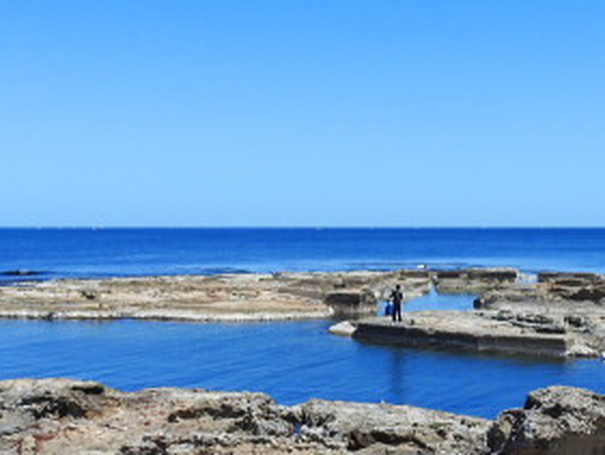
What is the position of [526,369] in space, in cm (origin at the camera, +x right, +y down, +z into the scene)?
(824, 525, 2992)

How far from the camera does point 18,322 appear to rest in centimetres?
4395

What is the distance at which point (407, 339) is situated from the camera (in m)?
36.2

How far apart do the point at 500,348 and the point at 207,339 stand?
12.8 metres

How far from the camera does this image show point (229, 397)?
18848mm

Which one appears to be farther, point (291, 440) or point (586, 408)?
point (291, 440)

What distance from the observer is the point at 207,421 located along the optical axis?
17674 mm

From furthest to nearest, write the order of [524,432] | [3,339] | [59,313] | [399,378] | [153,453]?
1. [59,313]
2. [3,339]
3. [399,378]
4. [153,453]
5. [524,432]

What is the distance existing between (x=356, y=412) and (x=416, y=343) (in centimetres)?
1814

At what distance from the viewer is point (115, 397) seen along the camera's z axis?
19.8 metres

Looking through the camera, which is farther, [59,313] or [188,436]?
[59,313]

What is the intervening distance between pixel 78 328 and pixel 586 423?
32.6 m

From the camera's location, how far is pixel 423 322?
124 ft

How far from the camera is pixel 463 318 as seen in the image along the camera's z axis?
128 feet

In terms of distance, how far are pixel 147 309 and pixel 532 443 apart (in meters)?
36.6

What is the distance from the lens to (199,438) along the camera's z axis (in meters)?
15.9

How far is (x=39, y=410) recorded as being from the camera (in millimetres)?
18268

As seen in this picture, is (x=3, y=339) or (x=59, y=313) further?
(x=59, y=313)

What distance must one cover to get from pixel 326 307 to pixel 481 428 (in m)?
30.7

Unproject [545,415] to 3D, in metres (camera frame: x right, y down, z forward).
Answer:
(3.90, 3.01, 13.00)

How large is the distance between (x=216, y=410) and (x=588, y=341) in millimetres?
20960

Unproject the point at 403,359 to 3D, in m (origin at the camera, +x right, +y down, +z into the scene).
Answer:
(4.04, 5.24, 32.66)

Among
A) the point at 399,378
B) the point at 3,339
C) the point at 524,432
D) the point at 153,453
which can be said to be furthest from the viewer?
the point at 3,339
